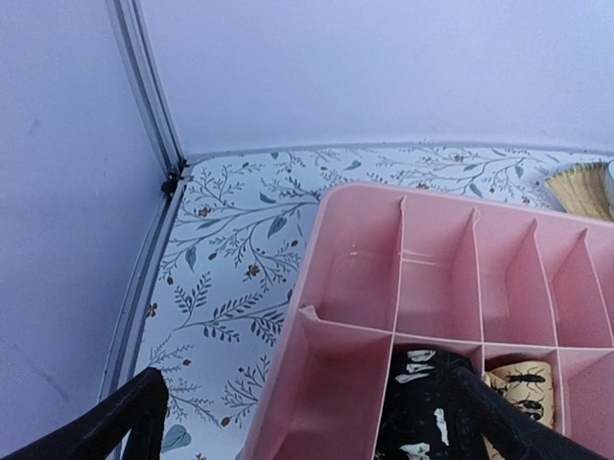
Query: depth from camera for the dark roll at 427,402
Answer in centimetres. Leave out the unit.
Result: 14.9
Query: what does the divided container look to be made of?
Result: Probably plastic
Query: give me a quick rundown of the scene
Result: A pink divided organizer sits on a white surface printed with leafy branches, with plain pale walls behind and to the left. Two of its compartments hold patterned fabric bundles, one black and white and one cream and black, while the other visible compartments look empty. Dark gripper fingers show at the bottom, and a tan, fan-shaped ribbed item is at the right edge.
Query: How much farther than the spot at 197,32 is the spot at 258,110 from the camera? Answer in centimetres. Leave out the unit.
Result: 8.6
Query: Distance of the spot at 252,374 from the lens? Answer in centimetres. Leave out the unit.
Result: 24.1
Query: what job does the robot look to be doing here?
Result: It looks like it's sorting rolled-up fabric items into the compartments of an organizer.
